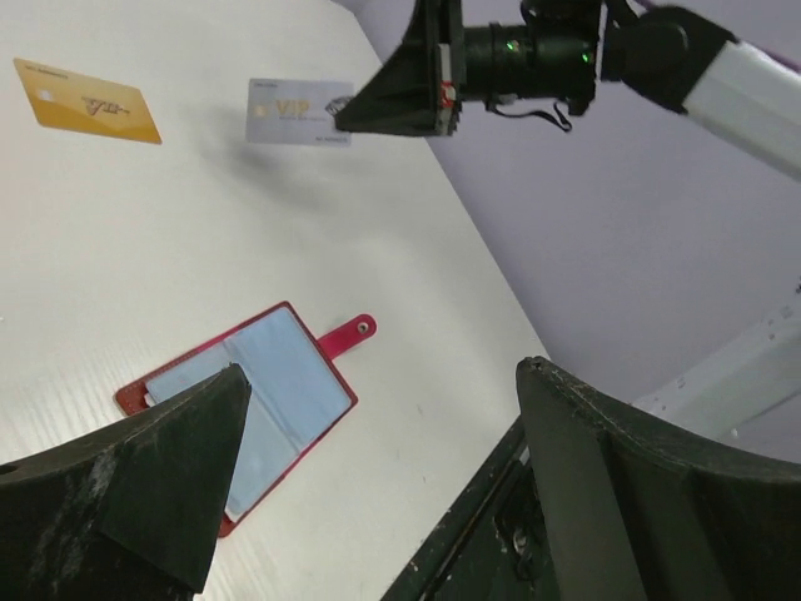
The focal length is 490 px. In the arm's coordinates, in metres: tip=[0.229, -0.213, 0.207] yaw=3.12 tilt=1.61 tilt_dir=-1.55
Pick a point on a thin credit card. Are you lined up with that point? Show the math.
Thin credit card: pixel (70, 100)
Spot straight below the gripper: (120, 523)
Error right in the picture ≈ -0.139 m
Error up in the picture ≈ 0.248 m
Picture right, in the arm's axes = (cos(yaw), sin(yaw)) = (cos(3.12), sin(3.12)) = (-1.000, 0.022)
Picture up, in the arm's axes = (-sin(yaw), cos(yaw)) = (-0.022, -1.000)
Move = error right · picture right + error up · picture up = -0.139 · (-1.000, 0.022) + 0.248 · (-0.022, -1.000) = (0.134, -0.251) m
Goal = tip + move = (0.229, -0.213) + (0.134, -0.251) = (0.363, -0.464) m
Length of the move = √(0.134² + (-0.251)²) = 0.285 m
Lined up (within 0.02 m)? 0.285 ≥ 0.02, so no
